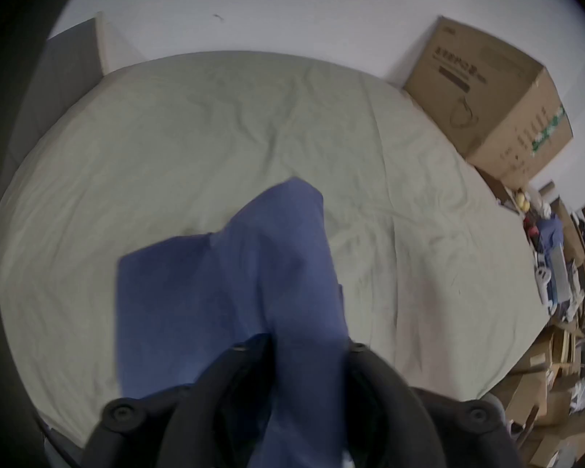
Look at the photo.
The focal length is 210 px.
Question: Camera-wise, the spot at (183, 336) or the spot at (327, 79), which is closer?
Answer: the spot at (183, 336)

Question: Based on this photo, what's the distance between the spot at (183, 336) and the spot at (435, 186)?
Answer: 44.8 centimeters

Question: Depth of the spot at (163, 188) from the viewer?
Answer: 21.2 centimeters

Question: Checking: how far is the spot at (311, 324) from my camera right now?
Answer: 10.4 centimeters

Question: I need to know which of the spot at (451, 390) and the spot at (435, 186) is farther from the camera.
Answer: the spot at (435, 186)

